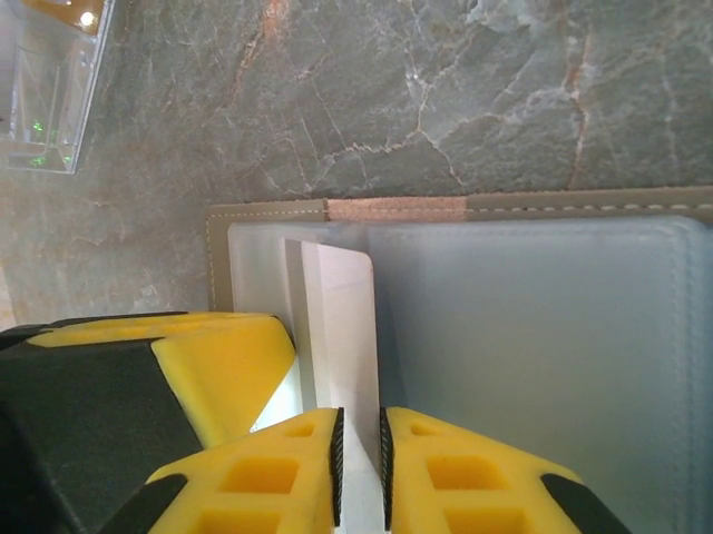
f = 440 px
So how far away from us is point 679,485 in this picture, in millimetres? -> 69 millimetres
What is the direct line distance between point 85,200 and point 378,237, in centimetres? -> 23.0 centimetres
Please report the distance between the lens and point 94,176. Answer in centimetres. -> 24.0 centimetres
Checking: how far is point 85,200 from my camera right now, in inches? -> 10.1 inches
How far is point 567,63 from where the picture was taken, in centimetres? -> 7.4 centimetres
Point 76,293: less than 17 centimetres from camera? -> No
